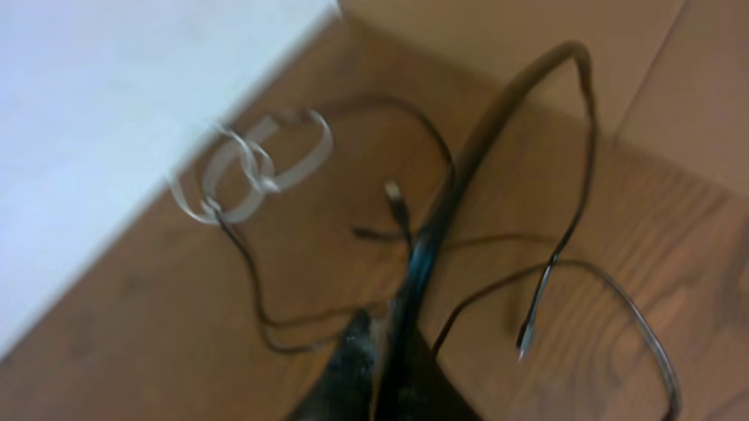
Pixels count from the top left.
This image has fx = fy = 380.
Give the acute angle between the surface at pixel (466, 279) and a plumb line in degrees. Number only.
90
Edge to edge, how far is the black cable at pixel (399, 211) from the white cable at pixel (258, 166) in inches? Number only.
3.6
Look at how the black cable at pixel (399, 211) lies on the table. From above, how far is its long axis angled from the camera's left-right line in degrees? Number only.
73
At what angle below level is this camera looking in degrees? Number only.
62
